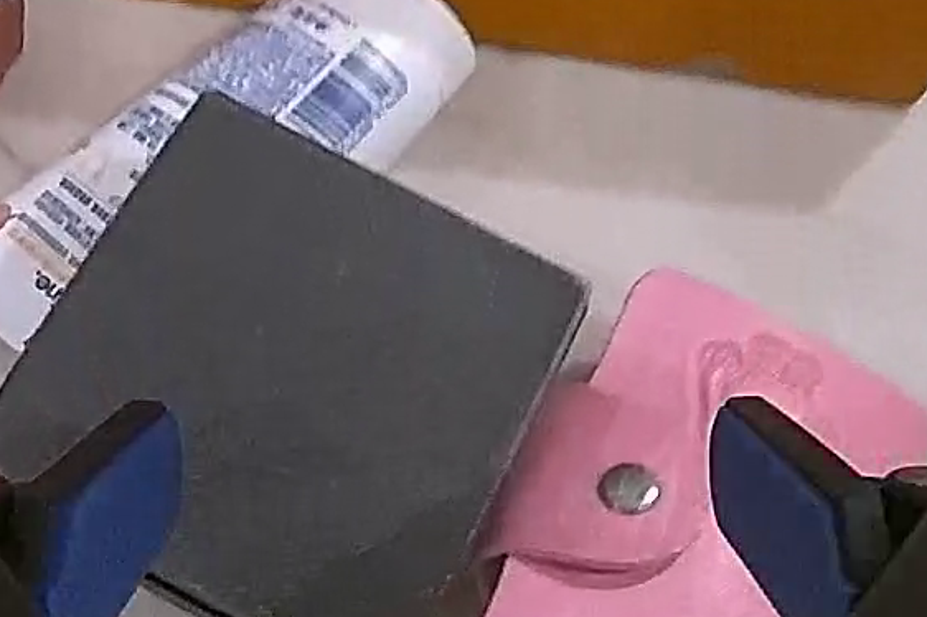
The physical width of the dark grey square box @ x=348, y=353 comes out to 3 inches.
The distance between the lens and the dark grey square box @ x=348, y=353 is 7 inches.
